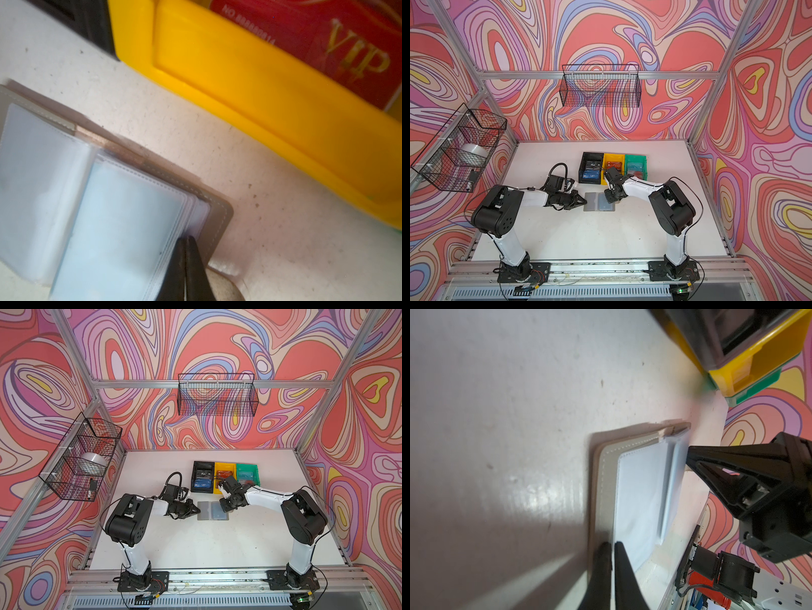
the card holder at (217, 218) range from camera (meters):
0.099
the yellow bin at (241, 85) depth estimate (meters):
0.054
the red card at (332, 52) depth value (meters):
0.078
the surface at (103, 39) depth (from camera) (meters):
0.057
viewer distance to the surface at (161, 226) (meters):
0.089
